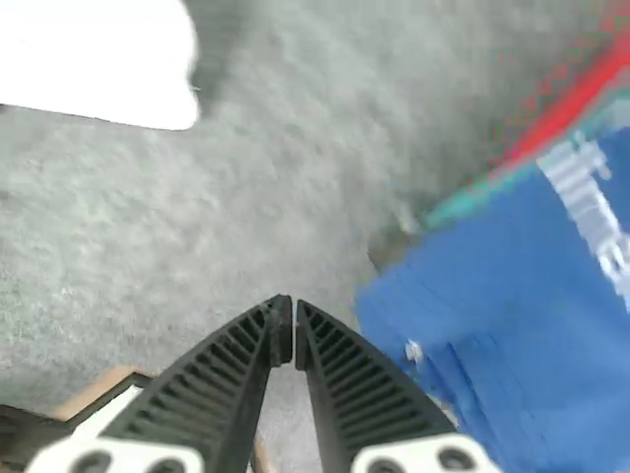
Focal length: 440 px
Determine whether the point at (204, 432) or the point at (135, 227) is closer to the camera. the point at (204, 432)
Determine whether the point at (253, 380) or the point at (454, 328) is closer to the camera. the point at (253, 380)
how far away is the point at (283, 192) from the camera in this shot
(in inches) about 8.7 in
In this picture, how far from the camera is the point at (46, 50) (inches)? about 7.8 in
